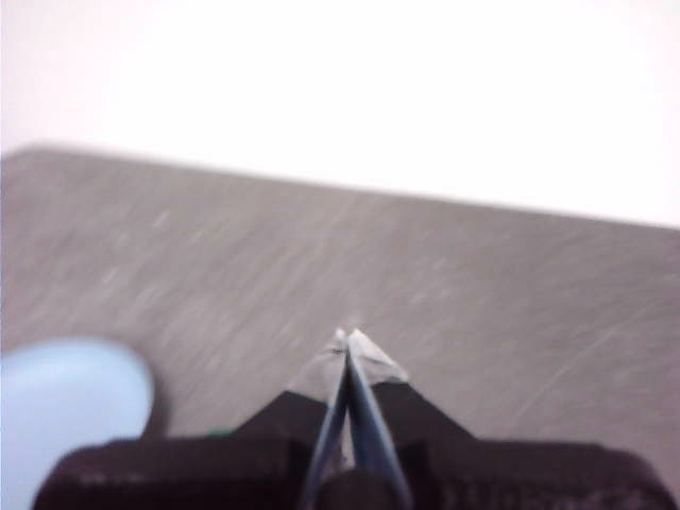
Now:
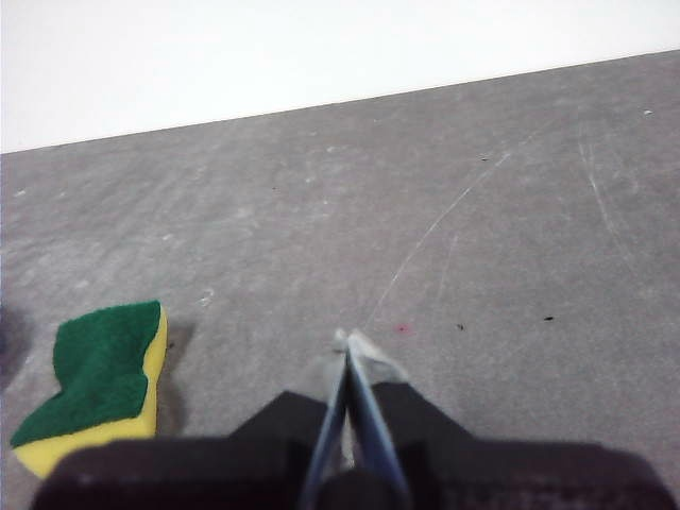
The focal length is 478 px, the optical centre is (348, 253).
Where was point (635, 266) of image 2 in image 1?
out of view
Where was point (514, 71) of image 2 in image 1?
[630, 220]
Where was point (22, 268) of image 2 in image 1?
[164, 320]
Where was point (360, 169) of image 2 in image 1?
[467, 302]
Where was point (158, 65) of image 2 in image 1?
[300, 128]
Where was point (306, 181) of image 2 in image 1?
[416, 299]
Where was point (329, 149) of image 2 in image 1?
[440, 263]
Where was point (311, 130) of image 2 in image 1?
[424, 231]
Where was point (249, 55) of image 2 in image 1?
[383, 141]
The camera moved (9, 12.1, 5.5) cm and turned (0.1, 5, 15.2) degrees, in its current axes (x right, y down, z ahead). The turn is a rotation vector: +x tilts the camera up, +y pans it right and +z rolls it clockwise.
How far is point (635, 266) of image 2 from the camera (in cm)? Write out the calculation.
Match in image 1: out of view, so can't triangulate
Depth ≈ 32.2 cm
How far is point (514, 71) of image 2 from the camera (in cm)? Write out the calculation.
Match in image 1: (630, 220)
Lens distortion: small
With the camera's turn undone = (630, 220) rotated by (-0.1, -5, -15.2) degrees = (560, 158)
Disparity in y = 158 - 71 = 87 px
Pixels from centre = 158 - 253 = -95 px
Depth = (focal length × move down - pixels from centre × move ahead) / disparity = (478 × 12.1 - (-95) × 5.5) / 87 = (5783.8 - (-522.5)) / 87 = 6306.3 / 87 = 72.5 cm
